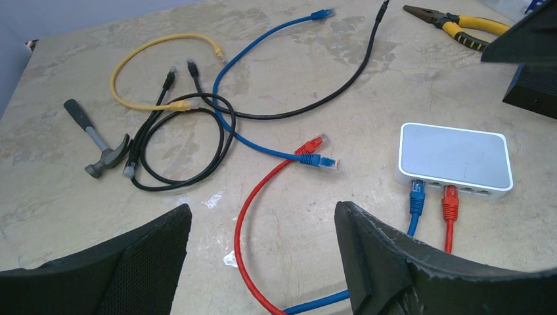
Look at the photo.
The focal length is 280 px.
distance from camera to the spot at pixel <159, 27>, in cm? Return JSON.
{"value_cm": 52.6}
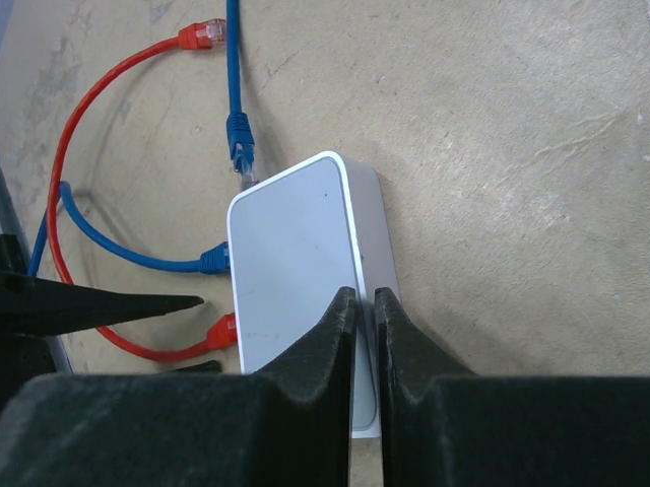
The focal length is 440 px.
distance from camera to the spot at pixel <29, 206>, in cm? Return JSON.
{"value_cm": 44.0}
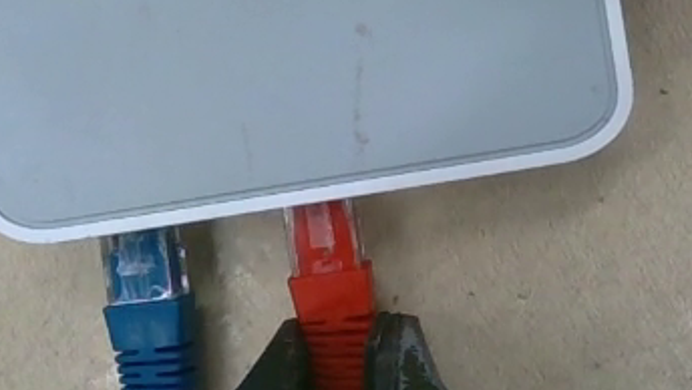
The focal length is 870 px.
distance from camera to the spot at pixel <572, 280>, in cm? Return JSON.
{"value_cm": 15.0}
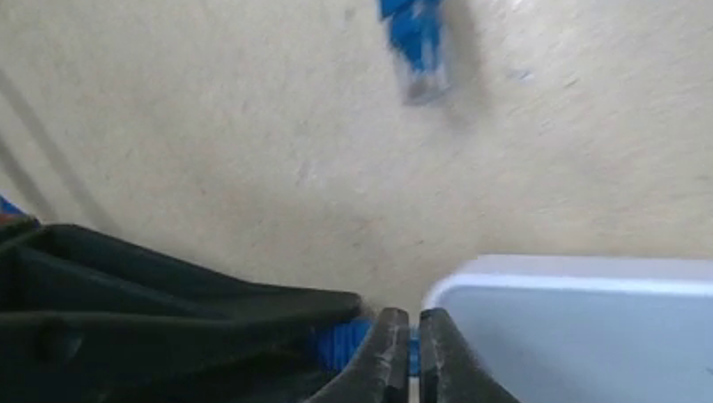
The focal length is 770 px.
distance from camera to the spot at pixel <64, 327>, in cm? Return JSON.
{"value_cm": 13.9}
